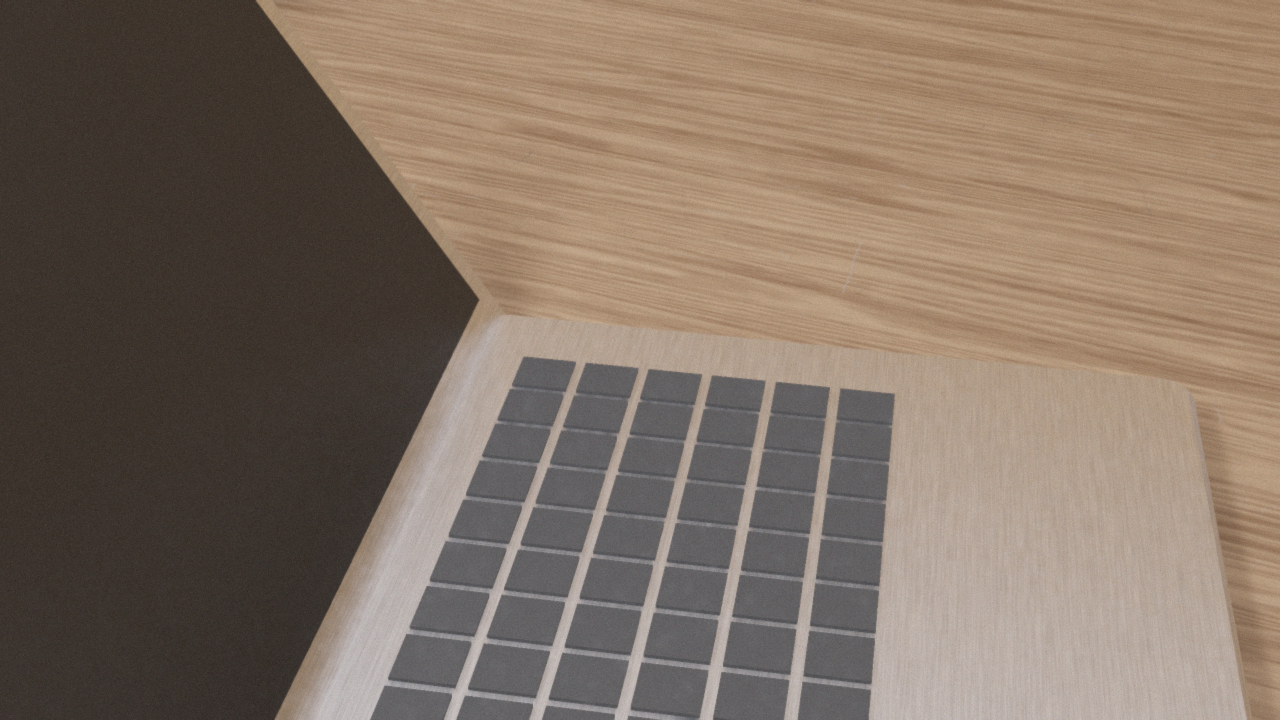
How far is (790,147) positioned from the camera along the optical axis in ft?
2.384

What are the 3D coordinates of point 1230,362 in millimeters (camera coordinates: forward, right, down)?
(591, 187, 1)

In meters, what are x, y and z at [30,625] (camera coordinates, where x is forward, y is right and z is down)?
(0.359, -0.117, 0.051)

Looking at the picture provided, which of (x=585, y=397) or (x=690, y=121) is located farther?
(x=690, y=121)

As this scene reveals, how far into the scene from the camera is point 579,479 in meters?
0.504

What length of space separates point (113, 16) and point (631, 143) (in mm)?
287

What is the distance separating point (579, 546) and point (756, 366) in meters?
0.106

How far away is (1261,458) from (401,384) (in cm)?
25.0

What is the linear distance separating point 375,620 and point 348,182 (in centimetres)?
14.3

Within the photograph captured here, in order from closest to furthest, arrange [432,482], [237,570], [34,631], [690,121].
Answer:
1. [34,631]
2. [237,570]
3. [432,482]
4. [690,121]

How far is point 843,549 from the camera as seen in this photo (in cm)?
47.9

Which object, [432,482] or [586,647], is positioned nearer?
[586,647]

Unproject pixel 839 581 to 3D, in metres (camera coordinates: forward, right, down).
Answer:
(0.469, 0.050, 0.056)

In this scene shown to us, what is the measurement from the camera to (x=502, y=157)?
0.713 metres

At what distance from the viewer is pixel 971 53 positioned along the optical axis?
2.680 ft

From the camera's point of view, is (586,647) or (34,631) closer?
(34,631)

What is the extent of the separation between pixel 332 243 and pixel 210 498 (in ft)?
0.369

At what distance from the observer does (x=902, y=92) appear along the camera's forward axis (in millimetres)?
777

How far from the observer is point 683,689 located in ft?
1.415

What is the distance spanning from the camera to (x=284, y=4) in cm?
85.1

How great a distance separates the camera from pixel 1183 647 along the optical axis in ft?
1.476

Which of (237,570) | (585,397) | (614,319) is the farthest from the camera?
(614,319)
